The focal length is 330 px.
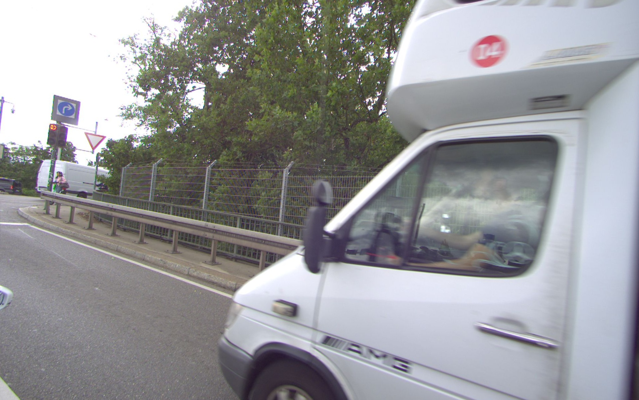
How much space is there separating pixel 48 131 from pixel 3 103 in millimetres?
14558

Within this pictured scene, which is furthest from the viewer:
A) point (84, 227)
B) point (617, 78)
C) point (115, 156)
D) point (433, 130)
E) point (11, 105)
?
point (11, 105)

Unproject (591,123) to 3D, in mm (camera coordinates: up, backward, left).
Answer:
(303, -1218, -1006)

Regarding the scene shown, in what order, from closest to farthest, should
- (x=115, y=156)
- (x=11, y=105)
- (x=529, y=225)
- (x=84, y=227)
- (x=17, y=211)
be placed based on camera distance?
(x=529, y=225)
(x=84, y=227)
(x=17, y=211)
(x=115, y=156)
(x=11, y=105)

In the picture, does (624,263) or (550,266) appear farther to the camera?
(550,266)

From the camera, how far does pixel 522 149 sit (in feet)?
4.69

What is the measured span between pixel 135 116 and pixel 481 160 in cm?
2330

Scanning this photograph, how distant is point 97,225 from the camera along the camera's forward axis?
1080cm

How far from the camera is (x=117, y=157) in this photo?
16994 millimetres

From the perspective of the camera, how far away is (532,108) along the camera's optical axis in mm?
1290

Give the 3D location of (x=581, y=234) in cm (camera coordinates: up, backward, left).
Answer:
(-9, -121, -96)

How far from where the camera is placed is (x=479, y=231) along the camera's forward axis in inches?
63.1

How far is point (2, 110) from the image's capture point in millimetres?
22501

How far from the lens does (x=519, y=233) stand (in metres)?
1.56

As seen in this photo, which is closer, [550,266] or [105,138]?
[550,266]

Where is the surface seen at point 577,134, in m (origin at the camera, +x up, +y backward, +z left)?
(0.29, -1.33, -1.04)

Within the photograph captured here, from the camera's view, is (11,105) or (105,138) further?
(11,105)

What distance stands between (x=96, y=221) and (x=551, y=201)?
45.0 feet

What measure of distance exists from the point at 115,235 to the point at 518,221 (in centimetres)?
980

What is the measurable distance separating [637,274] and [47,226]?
40.9 feet

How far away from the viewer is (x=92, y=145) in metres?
14.6

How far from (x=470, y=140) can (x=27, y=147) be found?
63346 mm

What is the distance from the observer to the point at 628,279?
42.6 inches
